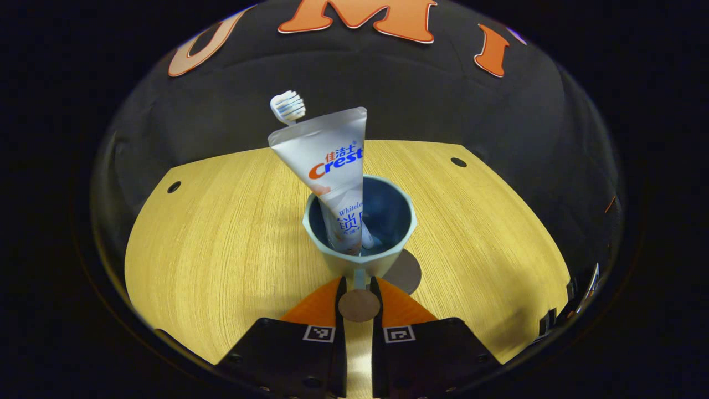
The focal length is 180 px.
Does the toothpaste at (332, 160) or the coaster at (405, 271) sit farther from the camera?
I think the coaster.
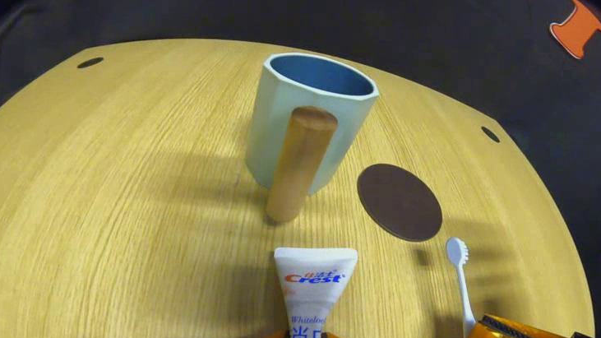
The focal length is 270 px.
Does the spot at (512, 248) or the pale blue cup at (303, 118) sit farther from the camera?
I think the spot at (512, 248).
